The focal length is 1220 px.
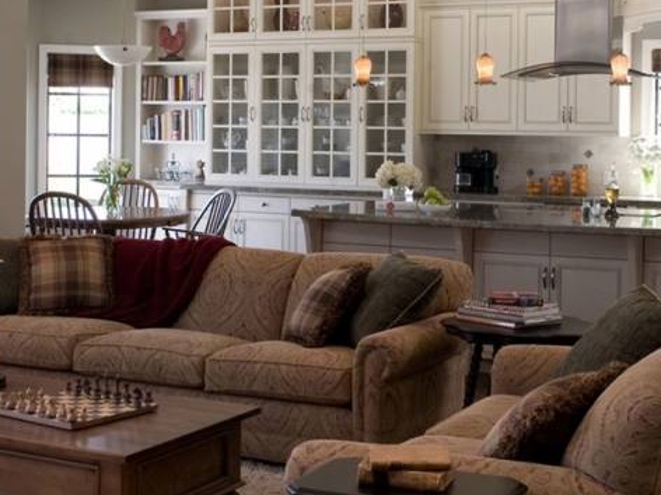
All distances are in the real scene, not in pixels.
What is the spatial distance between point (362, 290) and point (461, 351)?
53 cm

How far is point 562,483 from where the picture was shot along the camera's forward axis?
2.80 meters

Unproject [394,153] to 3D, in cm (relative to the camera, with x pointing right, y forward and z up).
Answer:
(52, 992, 77)

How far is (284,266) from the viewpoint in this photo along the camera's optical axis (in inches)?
227

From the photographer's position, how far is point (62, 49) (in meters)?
10.9

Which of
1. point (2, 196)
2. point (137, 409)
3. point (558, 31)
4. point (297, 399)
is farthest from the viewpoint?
point (558, 31)

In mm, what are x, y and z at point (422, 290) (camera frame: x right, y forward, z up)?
(379, 5045, -176)

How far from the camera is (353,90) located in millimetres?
9962

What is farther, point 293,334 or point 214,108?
point 214,108

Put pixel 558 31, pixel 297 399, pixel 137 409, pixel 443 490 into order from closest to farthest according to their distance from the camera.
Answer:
1. pixel 443 490
2. pixel 137 409
3. pixel 297 399
4. pixel 558 31

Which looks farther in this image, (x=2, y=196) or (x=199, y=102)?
(x=199, y=102)

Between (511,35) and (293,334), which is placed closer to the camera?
(293,334)

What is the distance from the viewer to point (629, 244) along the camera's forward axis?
6.65m

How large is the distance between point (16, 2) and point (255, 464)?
10.2 ft

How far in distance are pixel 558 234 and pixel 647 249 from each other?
1.63ft

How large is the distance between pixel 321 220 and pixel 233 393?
2.55 metres

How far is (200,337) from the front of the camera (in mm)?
5321

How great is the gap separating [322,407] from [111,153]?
22.2 ft

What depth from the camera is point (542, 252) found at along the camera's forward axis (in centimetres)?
691

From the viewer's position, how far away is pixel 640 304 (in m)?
3.84

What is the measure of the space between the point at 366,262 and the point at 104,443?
2.07m

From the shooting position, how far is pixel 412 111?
978 cm

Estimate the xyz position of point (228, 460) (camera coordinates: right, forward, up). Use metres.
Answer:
(-0.34, 4.09, -0.71)
